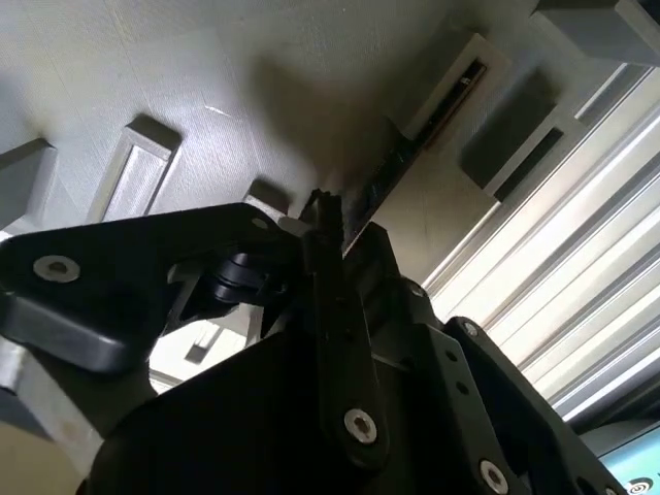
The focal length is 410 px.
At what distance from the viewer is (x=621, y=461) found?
8.64 inches

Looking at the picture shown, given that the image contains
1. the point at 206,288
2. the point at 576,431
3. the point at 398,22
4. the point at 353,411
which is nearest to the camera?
the point at 353,411

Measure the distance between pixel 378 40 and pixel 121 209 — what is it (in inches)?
4.41

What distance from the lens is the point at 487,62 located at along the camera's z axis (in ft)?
0.396

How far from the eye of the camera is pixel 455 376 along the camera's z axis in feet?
0.266

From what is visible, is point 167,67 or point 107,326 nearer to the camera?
point 107,326

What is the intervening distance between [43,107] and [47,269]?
10.2 centimetres

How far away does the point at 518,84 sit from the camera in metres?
0.144

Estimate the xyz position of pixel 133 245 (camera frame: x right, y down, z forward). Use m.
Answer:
(-0.041, 0.000, 0.085)

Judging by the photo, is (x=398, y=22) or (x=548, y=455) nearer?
(x=548, y=455)

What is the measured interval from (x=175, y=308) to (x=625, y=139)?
0.181 metres

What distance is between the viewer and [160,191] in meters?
0.157

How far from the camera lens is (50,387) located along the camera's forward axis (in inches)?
2.43

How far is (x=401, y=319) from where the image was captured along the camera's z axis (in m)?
0.105

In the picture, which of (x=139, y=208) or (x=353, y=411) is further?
(x=139, y=208)

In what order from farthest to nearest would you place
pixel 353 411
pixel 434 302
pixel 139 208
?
pixel 434 302
pixel 139 208
pixel 353 411

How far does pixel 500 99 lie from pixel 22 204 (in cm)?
18.2

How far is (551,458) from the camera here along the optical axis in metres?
0.077

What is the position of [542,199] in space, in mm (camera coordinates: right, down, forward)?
(93, -21, 177)

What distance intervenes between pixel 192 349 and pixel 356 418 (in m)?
0.169

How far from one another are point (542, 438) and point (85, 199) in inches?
6.62

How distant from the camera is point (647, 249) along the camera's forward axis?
0.193 m

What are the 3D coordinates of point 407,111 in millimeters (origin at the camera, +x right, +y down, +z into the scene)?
(26, -45, 136)
